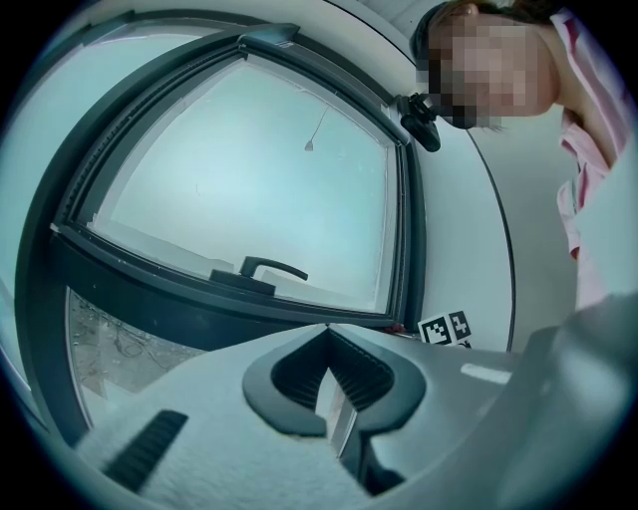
From the camera's viewpoint, the closer of the surface at (308, 232) and the surface at (253, 228) is the surface at (253, 228).
The depth of the surface at (455, 178) is 415 mm.
Straight-line distance, the surface at (253, 228) to the surface at (455, 178): 680 mm.
The picture puts the surface at (255, 187) at a depth of 310 mm.
The surface at (314, 262) sits 364 mm from the camera.
The nearer to the camera, of the surface at (215, 142) and the surface at (365, 127), is the surface at (215, 142).
